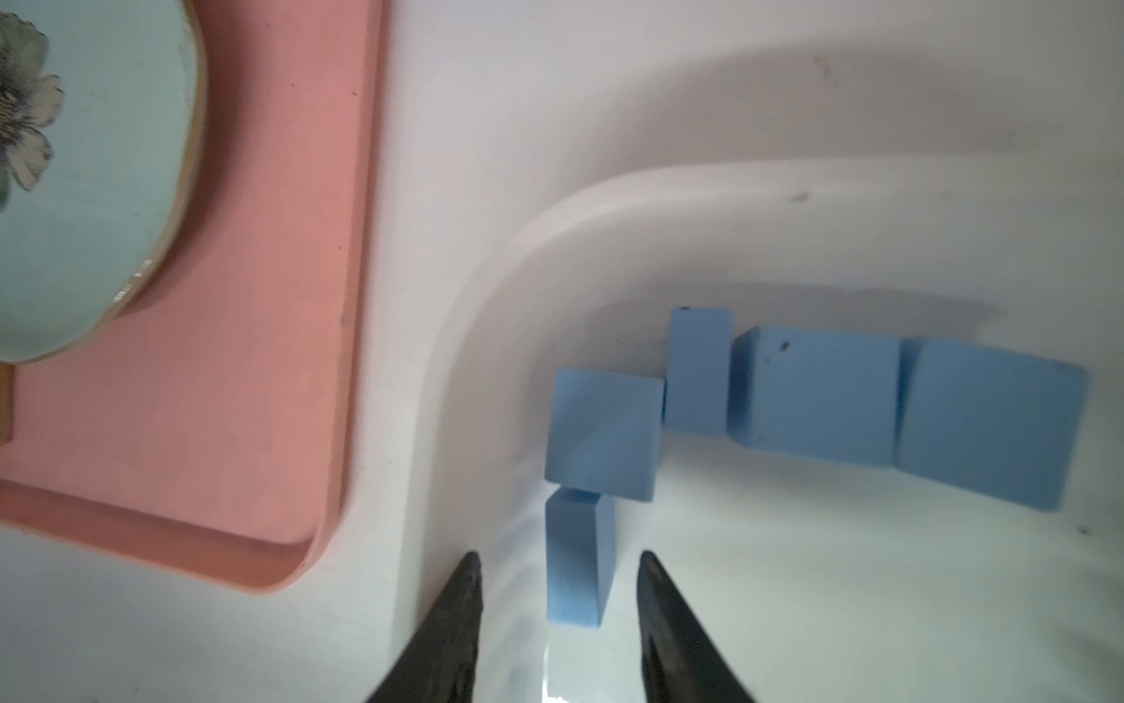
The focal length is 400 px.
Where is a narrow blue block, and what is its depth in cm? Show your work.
Location: (700, 330)
Endpoints: (666, 368), (729, 372)
Apparent size = sqrt((729 - 666)^2 + (372 - 368)^2) = 63 px
Physical size ≈ 1.5 cm
Depth = focal length * physical size / apparent size = 400 * 1.5 / 63 = 9.5 cm
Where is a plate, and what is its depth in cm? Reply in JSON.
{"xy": [103, 69], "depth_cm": 19.8}
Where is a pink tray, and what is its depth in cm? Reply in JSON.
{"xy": [173, 455], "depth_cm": 18.4}
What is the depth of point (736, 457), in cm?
12.3
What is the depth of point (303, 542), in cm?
16.3
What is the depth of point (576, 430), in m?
0.11
